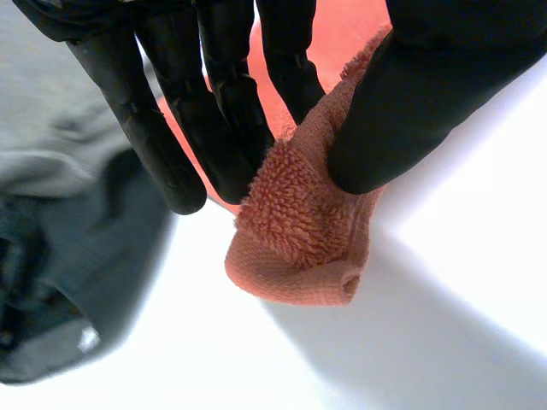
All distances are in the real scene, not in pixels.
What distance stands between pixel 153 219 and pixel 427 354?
239 millimetres

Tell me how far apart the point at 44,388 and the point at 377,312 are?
276mm

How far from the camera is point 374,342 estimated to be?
20.1 centimetres

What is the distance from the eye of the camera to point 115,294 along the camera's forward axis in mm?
271

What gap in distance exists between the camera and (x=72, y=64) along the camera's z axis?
637 millimetres

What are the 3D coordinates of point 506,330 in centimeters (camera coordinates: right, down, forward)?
(12.5, 6.7, 17.9)

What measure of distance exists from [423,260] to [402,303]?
0.098 ft

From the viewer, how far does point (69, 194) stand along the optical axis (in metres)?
0.384

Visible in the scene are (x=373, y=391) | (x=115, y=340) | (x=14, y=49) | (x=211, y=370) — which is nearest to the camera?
(x=373, y=391)

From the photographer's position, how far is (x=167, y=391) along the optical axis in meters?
0.234

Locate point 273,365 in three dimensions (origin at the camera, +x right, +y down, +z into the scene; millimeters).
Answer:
(0, 102, 217)

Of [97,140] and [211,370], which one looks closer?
[211,370]

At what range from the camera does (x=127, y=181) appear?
33.5 cm

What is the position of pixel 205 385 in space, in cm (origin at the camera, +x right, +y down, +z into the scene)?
(-4.7, 12.1, 22.7)

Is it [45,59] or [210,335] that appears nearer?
[210,335]

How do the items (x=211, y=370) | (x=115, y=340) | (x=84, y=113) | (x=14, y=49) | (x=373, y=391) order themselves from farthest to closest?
(x=14, y=49), (x=84, y=113), (x=115, y=340), (x=211, y=370), (x=373, y=391)

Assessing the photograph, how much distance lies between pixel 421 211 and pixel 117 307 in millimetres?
243

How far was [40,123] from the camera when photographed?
64.6cm

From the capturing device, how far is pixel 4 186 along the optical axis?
37.4 centimetres

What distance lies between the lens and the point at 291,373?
0.692 ft

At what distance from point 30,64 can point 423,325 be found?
29.24 inches

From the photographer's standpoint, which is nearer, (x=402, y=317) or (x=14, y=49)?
(x=402, y=317)

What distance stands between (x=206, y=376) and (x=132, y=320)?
86 millimetres
